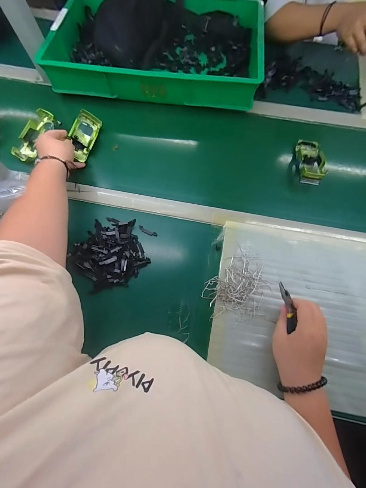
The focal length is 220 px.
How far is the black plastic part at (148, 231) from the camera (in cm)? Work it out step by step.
Edge pixels: (138, 227), (157, 236)
Real size ~ 4.3 cm
Size in the image = sqrt((157 - 138)**2 + (236 - 227)**2) = 21 px
Distance from the camera = focal length * real size / size in the image = 220 * 4.3 / 21 = 45.0 cm
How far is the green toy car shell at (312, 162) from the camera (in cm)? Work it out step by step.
Edge pixels: (307, 140), (313, 184)
Real size ~ 10.6 cm
Size in the image = sqrt((313 - 307)**2 + (184 - 140)**2) = 44 px
Distance from the camera = focal length * real size / size in the image = 220 * 10.6 / 44 = 53.0 cm
